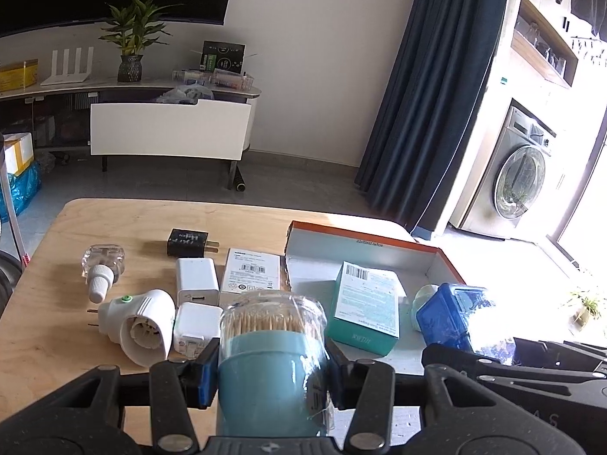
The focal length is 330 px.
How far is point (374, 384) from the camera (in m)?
0.085
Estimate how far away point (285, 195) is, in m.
1.452
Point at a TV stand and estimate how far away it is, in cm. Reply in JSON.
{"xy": [106, 117], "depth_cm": 95.4}
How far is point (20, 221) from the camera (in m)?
0.935
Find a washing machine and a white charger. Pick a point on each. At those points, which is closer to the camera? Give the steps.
Washing machine: at (512, 184), depth ≈ 143.0 cm
White charger: at (195, 274), depth ≈ 31.6 cm
Comparison: 31.6 < 143.0
Answer: white charger
